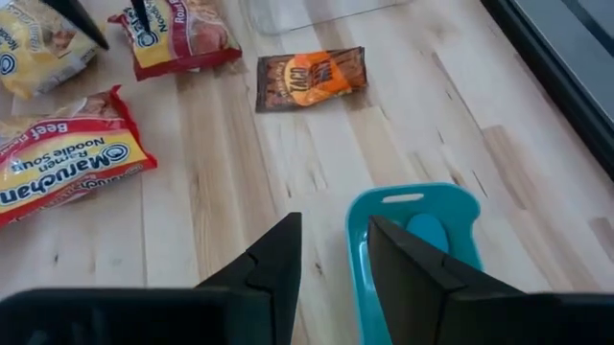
Input: Estimate depth: the small orange packet located at <301, 78>. Report lengths in cm. Round it.
Output: 35 centimetres
Input: Distance of the teal container located at <439, 200> from the lens? Report lengths in cm. Round it.
Output: 25 centimetres
Input: How long is the small orange packet located at <301, 78> from one end to the other? Report lengths in cm. Round it.
Output: 12 centimetres
